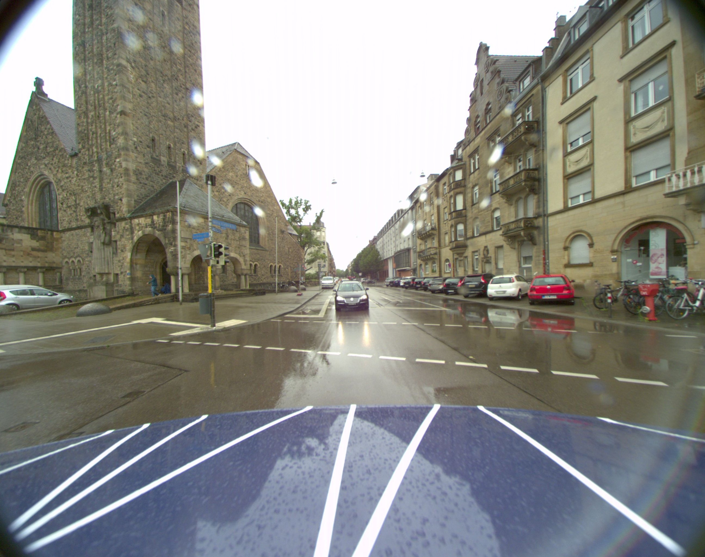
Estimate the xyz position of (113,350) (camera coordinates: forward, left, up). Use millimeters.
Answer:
(7179, 6960, -1993)

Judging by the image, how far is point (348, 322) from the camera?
991 cm

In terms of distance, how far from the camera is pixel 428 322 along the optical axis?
921 cm

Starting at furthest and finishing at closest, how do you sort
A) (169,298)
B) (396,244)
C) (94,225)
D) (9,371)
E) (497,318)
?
(396,244) > (94,225) > (169,298) > (497,318) > (9,371)

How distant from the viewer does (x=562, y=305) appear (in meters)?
12.1

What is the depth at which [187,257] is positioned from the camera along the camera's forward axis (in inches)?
720

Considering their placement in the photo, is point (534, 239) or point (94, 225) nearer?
point (534, 239)

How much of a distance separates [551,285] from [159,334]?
16231 millimetres

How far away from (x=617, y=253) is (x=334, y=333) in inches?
636

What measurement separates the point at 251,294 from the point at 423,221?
31865 mm

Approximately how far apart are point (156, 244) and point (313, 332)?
2015 cm

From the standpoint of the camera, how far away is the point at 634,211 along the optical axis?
12.6 metres

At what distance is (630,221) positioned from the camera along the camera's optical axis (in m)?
12.8

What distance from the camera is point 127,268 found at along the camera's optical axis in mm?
19650

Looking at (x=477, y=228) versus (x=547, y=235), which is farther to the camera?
(x=477, y=228)

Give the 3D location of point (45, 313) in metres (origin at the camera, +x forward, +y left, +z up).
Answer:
(15.34, 19.15, -1.98)

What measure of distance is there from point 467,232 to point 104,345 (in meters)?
31.0

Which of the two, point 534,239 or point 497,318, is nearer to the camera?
point 497,318

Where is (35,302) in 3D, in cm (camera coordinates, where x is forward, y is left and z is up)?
(1654, 2129, -144)

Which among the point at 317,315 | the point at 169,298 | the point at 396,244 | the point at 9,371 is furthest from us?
the point at 396,244

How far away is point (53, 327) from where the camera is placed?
10.6 m

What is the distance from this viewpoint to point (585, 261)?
50.4ft

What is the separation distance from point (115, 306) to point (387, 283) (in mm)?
35610
